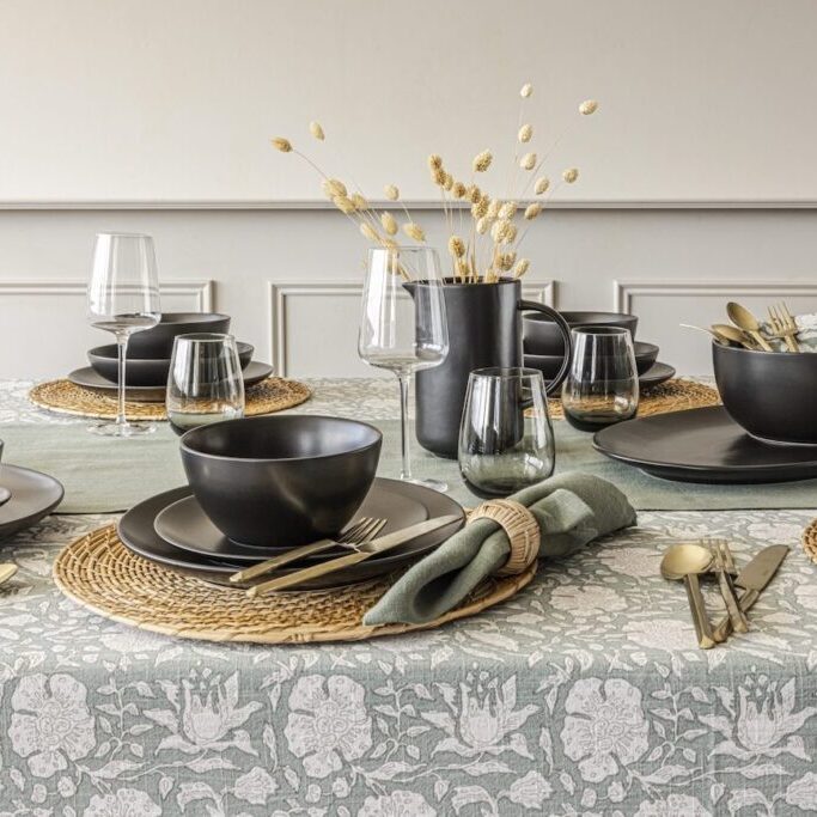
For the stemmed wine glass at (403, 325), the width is 0.08 m.
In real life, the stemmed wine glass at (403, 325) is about 0.22 m long.
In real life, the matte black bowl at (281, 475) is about 0.15 m long.
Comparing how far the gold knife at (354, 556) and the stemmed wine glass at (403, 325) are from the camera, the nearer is the gold knife.
